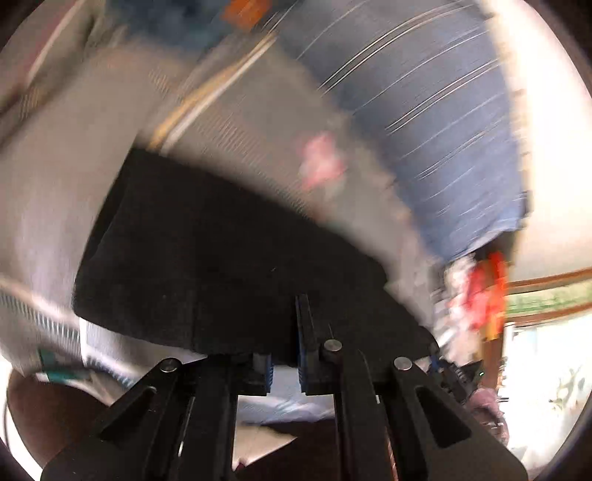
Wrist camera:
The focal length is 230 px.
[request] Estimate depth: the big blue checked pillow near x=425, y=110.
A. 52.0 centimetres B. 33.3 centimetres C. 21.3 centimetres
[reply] B
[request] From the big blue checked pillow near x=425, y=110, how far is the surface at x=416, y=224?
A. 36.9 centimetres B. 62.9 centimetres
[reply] A
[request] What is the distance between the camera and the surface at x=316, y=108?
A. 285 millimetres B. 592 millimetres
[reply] A
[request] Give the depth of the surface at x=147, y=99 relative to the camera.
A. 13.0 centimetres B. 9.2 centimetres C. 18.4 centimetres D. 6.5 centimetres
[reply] A
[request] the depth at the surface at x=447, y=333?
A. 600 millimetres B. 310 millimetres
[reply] A
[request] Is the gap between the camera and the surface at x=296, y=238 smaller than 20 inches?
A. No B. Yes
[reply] B
